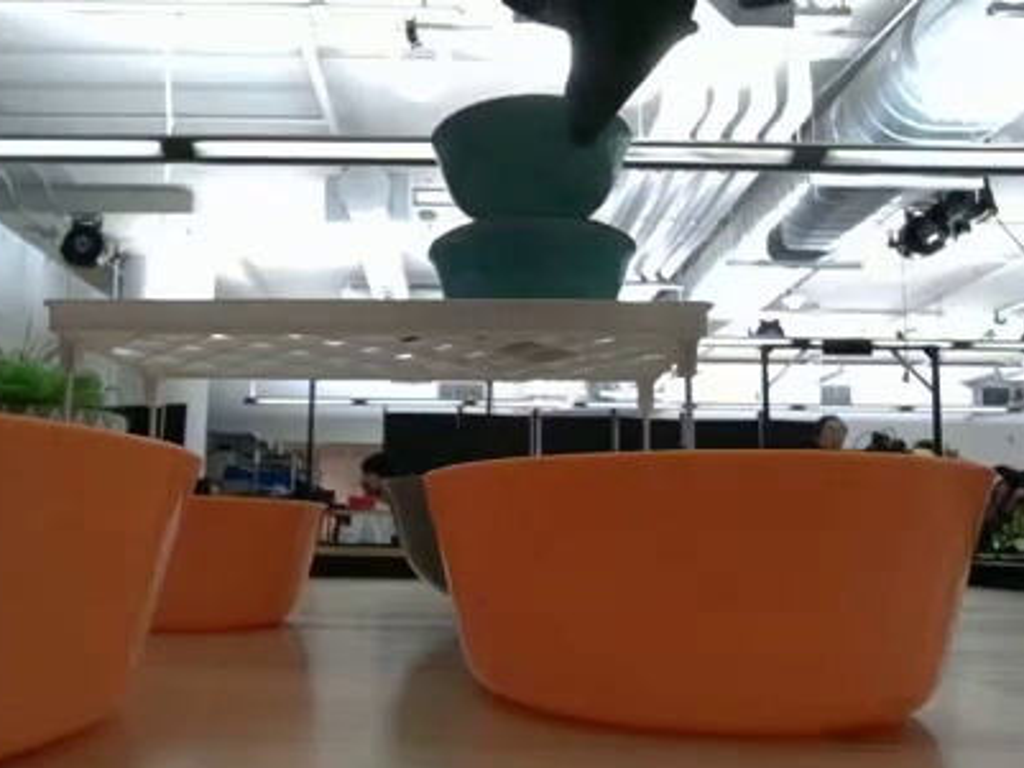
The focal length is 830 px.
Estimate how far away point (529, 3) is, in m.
0.509
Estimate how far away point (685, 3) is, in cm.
41.8
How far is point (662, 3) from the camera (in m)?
0.411
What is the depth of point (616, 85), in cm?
44.1
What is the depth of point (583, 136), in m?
0.452
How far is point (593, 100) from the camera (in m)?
0.442
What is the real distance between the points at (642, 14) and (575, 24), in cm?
3.6
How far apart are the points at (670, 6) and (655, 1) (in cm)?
0.9
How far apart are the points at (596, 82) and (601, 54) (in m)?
0.014
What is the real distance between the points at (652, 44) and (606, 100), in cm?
3.5
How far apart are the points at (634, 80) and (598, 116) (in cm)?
2.5
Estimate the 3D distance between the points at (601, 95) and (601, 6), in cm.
4.2
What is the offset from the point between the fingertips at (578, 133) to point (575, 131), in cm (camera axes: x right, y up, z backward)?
-0.2, -0.1, 0.6
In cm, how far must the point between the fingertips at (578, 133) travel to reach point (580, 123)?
0.8
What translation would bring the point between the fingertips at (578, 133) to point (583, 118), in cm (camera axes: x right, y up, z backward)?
0.1, 0.5, 0.8
